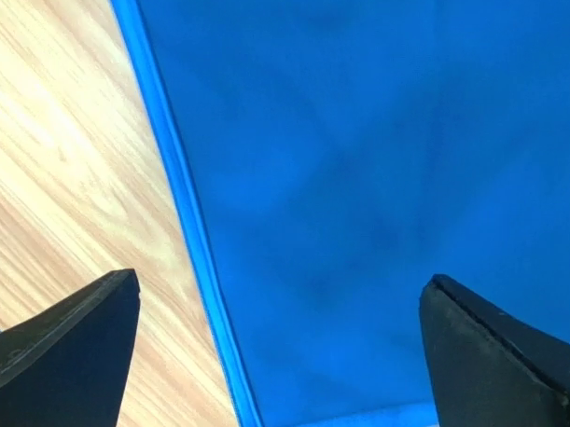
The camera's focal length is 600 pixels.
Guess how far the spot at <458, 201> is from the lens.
8.5 inches
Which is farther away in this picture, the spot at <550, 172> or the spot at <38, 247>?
the spot at <38, 247>
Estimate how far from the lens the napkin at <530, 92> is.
8.0 inches
